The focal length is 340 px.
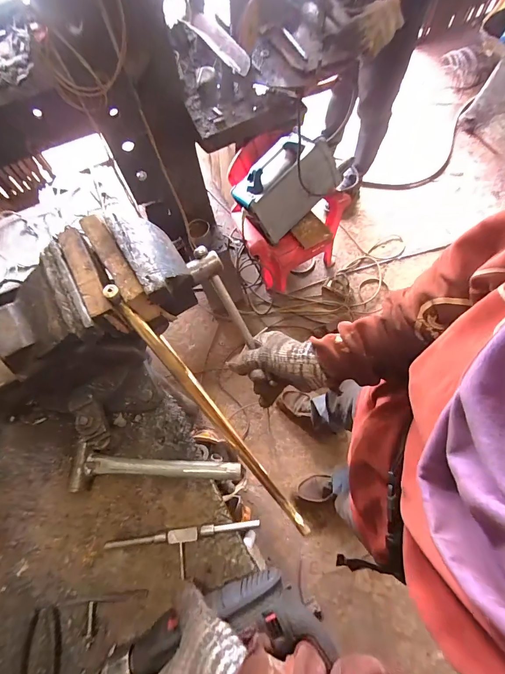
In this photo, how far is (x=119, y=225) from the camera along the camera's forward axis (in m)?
0.391

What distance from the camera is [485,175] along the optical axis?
1607mm

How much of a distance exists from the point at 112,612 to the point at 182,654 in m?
0.144

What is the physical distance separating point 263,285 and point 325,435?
0.684 m

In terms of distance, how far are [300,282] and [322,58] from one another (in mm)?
829

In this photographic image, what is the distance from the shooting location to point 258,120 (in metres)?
0.928

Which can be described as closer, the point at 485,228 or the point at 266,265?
the point at 485,228

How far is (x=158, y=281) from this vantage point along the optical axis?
373mm

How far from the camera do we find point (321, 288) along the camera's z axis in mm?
1525

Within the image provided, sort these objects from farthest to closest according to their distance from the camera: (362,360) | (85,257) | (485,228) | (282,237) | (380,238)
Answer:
(380,238), (282,237), (362,360), (85,257), (485,228)

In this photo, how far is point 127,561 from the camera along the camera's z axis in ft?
1.539

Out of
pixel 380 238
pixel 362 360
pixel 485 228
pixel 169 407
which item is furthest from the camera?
pixel 380 238

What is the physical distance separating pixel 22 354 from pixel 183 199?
1.172 metres

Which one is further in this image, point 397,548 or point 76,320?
point 397,548

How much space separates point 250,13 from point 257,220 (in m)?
0.558

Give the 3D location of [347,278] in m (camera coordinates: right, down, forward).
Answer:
(0.427, -0.260, 1.524)

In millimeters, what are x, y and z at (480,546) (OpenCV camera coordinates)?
(154, 141, 230)

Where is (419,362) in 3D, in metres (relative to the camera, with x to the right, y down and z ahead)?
(0.184, 0.028, 0.374)

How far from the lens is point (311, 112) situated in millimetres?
1473

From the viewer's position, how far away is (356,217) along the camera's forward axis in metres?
1.660

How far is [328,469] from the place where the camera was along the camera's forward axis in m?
1.288

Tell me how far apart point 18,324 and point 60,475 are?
9.79 inches
